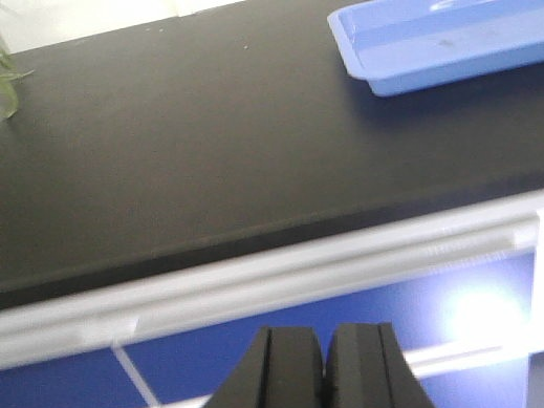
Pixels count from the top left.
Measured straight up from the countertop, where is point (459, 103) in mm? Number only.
0
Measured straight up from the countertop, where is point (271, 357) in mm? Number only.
137
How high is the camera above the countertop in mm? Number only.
219
